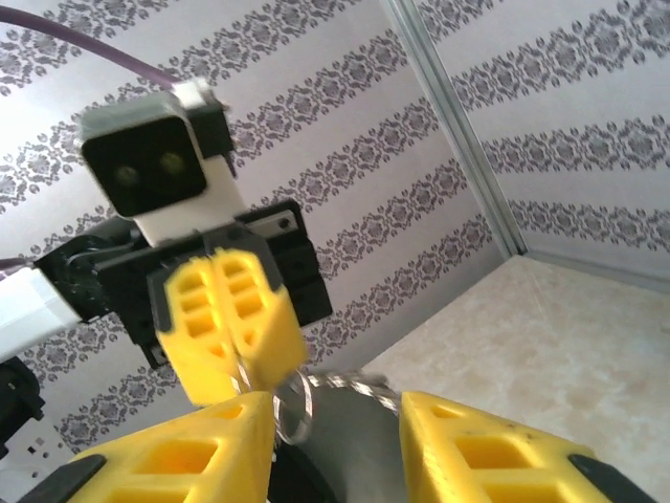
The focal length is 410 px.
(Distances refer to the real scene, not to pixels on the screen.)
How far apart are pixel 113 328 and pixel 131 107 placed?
0.665m

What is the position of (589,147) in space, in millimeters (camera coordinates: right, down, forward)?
(366, -156, 586)

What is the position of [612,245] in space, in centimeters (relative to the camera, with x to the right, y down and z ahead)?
(44.8, -1.6, 65.9)

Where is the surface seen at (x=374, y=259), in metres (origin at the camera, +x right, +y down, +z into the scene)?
(0.078, 0.007, 0.830)

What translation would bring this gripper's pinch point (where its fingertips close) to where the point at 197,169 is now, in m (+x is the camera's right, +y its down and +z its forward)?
(-0.060, -0.073, 0.085)

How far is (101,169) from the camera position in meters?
0.160

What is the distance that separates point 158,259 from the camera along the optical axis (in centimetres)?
19.1

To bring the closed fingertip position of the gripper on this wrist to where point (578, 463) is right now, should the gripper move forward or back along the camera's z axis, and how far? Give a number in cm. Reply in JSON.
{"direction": "back", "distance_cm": 3.2}

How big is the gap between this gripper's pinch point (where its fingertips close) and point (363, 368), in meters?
0.747

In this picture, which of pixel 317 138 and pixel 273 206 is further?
pixel 317 138

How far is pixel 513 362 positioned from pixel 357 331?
1.072ft

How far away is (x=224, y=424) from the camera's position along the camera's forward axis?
74 millimetres

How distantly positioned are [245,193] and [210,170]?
1.841 feet

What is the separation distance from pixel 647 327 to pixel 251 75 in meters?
0.703

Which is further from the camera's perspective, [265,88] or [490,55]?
[265,88]

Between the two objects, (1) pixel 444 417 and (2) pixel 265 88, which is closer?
(1) pixel 444 417

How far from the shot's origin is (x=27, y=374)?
412 mm

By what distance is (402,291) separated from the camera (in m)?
0.859

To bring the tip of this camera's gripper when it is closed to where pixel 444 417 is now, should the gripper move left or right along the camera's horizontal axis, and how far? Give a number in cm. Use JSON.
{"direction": "right", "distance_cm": 2.0}

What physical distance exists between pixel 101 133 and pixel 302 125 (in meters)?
0.622

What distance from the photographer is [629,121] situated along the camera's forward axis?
0.510m

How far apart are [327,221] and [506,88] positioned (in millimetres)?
379

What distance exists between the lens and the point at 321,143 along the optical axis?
2.489ft

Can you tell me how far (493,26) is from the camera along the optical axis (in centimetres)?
60.6

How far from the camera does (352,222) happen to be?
804 millimetres

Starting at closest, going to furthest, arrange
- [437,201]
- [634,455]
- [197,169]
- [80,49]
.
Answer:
[197,169], [634,455], [80,49], [437,201]

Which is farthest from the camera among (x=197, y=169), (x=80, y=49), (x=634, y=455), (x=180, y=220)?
(x=80, y=49)
